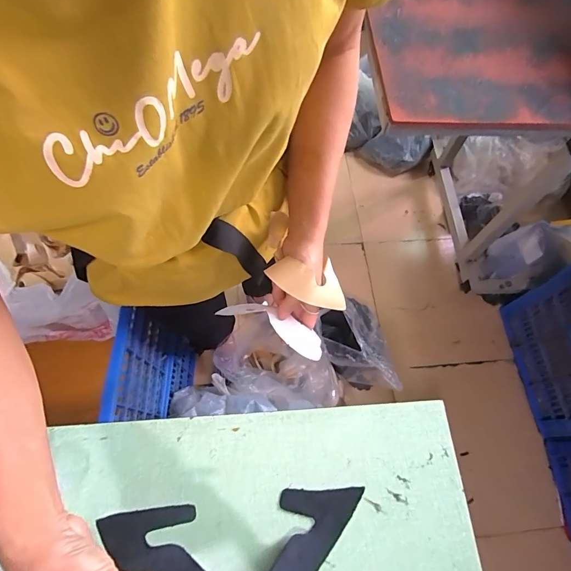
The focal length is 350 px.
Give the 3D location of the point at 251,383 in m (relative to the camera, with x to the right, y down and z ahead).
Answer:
(-0.086, 0.254, 0.911)

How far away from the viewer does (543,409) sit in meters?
1.104

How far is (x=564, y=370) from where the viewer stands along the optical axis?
102.3 centimetres

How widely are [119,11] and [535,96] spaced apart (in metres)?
0.669

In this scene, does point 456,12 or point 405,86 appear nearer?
point 405,86

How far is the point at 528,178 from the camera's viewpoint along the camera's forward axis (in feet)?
4.463

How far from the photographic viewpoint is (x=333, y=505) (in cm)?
38.4

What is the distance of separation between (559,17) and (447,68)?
35.4cm

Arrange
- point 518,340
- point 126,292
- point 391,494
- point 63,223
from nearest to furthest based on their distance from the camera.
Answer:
point 63,223, point 391,494, point 126,292, point 518,340

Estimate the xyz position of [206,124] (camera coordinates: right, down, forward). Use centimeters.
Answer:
(-5.1, -10.4, 23.2)

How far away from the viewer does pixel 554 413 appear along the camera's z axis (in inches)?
42.40

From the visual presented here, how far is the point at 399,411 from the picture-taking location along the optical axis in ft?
1.398

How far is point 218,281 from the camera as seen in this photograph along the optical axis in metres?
0.455

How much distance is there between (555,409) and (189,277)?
123.2 cm

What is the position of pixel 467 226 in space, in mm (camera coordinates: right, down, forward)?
(693, -225, 1318)

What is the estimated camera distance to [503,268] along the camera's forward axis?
119.6cm

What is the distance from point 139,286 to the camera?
42.7cm

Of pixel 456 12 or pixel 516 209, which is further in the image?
pixel 516 209

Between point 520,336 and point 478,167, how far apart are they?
706mm

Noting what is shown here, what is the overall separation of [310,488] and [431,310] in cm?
104.6

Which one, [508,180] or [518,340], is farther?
[508,180]

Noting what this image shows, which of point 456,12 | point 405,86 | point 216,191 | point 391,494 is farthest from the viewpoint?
point 456,12

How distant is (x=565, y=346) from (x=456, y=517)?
2.977 ft
